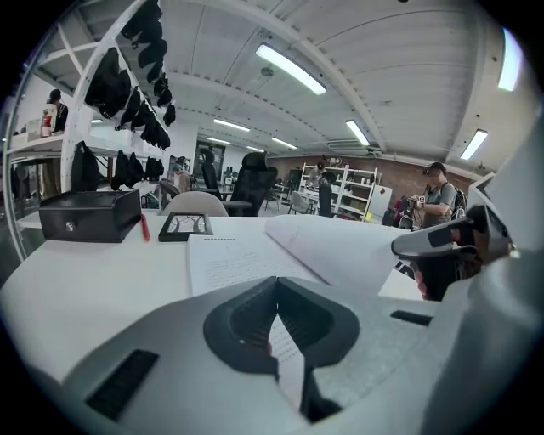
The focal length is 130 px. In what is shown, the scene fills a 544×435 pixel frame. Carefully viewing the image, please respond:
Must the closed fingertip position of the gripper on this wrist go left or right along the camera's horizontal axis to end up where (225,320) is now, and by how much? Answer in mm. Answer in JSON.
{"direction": "left", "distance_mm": 34}

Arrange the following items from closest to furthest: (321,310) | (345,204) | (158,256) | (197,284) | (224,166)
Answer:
(321,310) → (197,284) → (158,256) → (345,204) → (224,166)

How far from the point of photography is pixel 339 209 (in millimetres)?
4062

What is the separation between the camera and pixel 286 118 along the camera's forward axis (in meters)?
3.081

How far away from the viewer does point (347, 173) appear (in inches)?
152.78

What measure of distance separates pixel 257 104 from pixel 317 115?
1548 mm

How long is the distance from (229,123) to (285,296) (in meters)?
4.505

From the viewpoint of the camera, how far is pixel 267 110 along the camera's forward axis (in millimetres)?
2735

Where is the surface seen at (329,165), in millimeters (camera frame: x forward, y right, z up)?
(4473, 2079, 1886)

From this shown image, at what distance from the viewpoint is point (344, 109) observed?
2141 millimetres

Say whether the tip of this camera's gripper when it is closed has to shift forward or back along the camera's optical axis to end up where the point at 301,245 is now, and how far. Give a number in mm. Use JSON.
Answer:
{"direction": "forward", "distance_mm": 126}

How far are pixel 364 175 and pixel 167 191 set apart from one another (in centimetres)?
494.6

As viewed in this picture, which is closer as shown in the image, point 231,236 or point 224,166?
point 231,236

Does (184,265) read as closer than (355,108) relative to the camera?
Yes

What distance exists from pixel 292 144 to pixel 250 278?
17.976ft

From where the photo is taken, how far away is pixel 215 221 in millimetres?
352

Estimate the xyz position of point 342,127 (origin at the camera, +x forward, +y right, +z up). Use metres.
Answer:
(2.936, 1.893, 2.468)

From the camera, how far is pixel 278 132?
434.7cm

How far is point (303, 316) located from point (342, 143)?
5023 mm

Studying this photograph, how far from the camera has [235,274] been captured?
0.567 feet

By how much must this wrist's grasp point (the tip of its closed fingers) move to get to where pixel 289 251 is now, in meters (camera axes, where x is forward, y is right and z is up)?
(0.151, 0.023, -0.024)

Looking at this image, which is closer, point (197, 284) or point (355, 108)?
point (197, 284)

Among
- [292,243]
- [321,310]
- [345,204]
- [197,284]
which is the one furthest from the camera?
[345,204]

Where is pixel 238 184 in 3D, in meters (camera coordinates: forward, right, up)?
(1.197, -0.348, 0.292)

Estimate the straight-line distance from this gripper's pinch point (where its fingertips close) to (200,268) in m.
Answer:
0.128

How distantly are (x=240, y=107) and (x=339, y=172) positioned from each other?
3.830m

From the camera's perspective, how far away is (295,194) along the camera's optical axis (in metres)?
2.533
